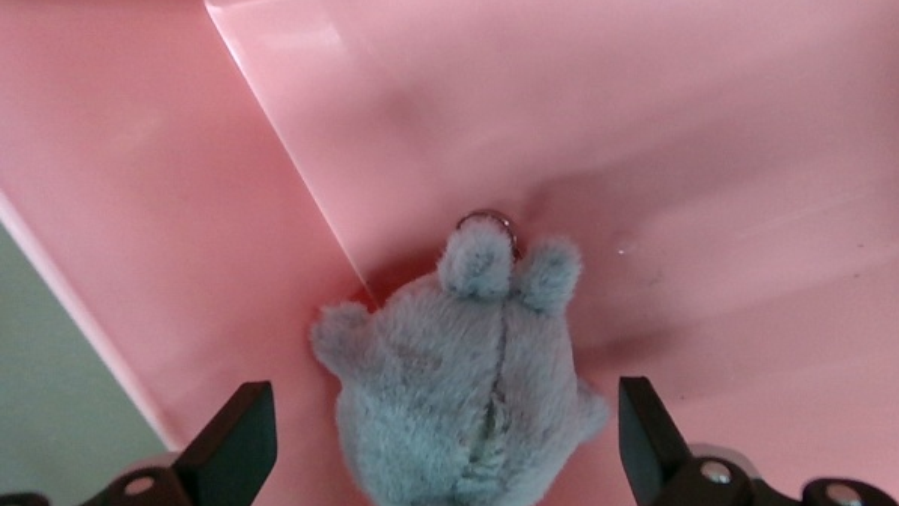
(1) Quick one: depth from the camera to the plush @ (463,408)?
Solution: Close to 177 mm.
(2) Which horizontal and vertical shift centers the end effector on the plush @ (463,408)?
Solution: About 4 mm right and 12 mm down.
